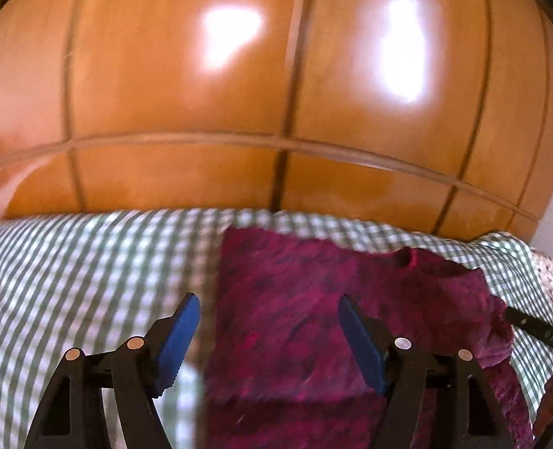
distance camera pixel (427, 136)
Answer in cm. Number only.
34.9
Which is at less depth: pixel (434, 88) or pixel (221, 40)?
pixel (221, 40)
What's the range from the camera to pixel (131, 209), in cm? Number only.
36.7
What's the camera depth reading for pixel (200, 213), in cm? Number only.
36.7
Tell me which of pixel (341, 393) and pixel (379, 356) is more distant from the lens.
pixel (341, 393)
